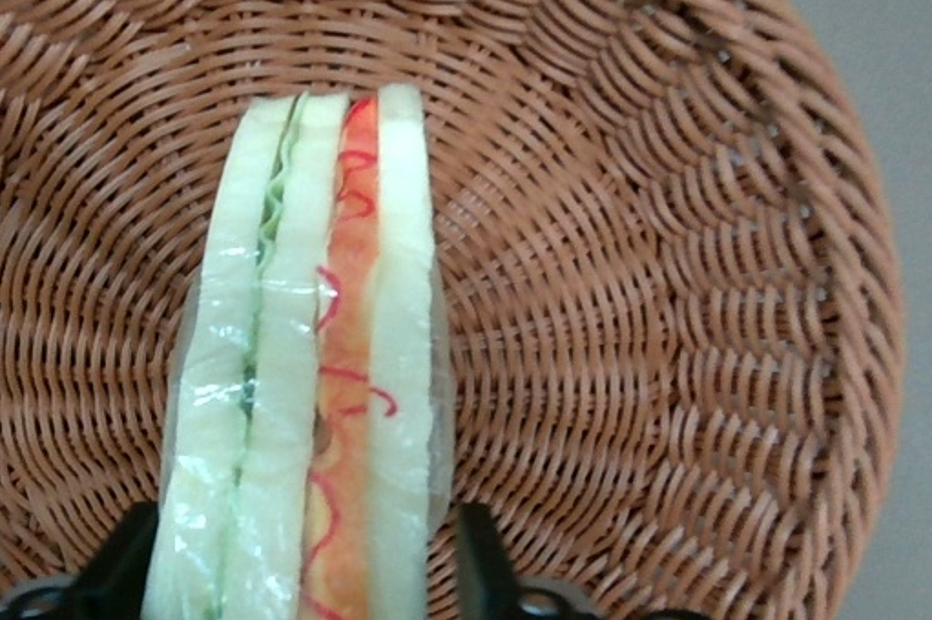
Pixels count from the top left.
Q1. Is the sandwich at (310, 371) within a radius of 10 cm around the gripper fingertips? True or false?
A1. true

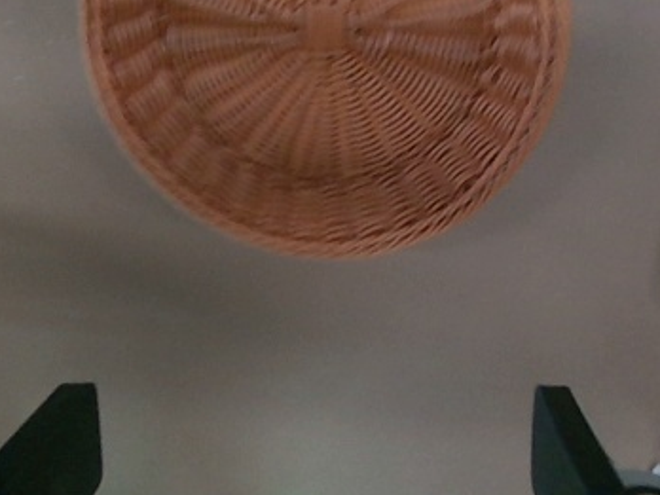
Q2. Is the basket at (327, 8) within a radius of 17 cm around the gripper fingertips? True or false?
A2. false

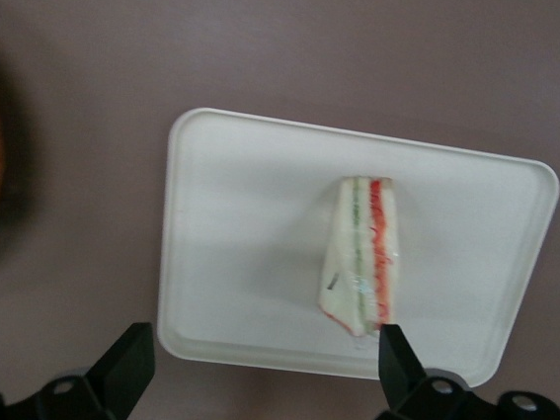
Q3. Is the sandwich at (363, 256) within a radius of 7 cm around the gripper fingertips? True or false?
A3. false

